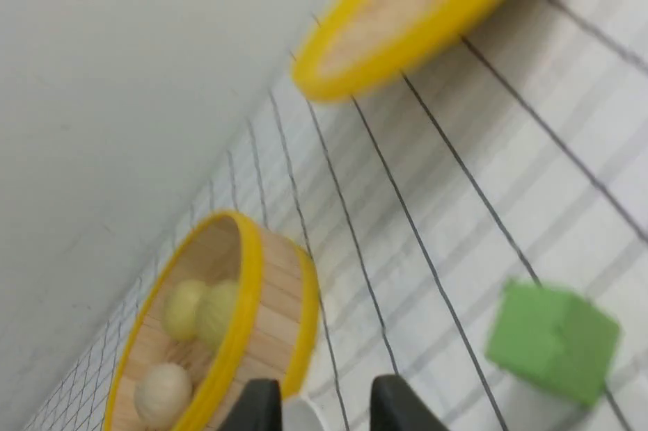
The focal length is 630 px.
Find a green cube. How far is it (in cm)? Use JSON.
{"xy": [553, 338], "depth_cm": 24.4}
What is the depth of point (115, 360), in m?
0.817
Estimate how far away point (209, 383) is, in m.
0.418
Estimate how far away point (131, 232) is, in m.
0.898
